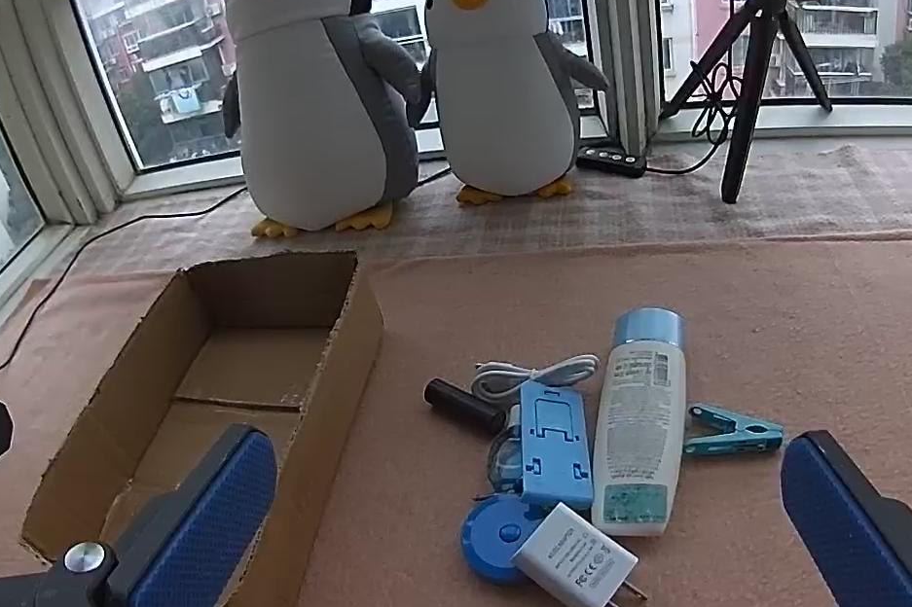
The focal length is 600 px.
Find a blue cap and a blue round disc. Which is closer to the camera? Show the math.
Blue cap: pixel (649, 321), depth ≈ 35.8 cm
Blue round disc: pixel (498, 527), depth ≈ 27.6 cm
Compare the depths: 27.6 < 35.8
Answer: blue round disc
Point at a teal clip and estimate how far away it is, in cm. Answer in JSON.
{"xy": [742, 431], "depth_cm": 30.2}
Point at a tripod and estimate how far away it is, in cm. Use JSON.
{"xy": [763, 14], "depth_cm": 44.9}
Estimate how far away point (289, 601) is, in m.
0.25
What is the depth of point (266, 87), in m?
0.49
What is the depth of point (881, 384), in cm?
31.7
